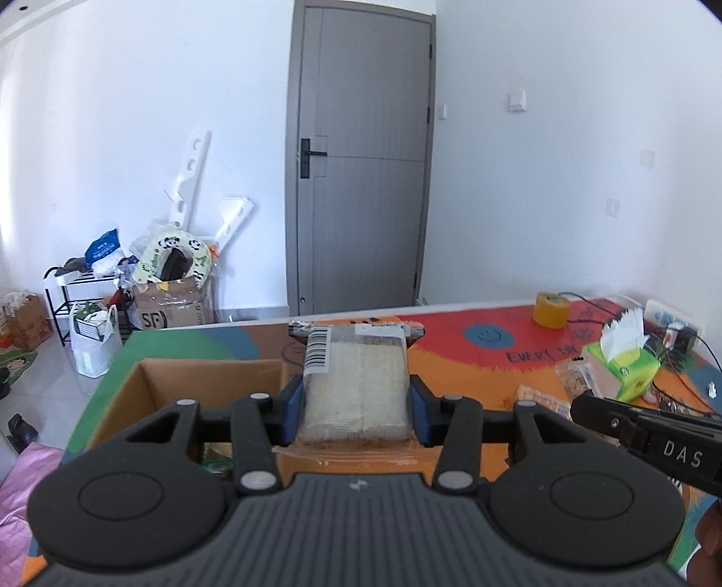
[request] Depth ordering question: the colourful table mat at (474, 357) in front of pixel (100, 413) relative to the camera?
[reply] no
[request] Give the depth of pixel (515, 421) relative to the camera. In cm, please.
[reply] 8.8 cm
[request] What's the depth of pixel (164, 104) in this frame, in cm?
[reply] 137.9 cm
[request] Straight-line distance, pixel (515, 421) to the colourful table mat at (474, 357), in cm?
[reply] 43.3 cm
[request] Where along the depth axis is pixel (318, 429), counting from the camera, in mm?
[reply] 118 mm
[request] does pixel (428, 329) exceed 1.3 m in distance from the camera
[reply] no
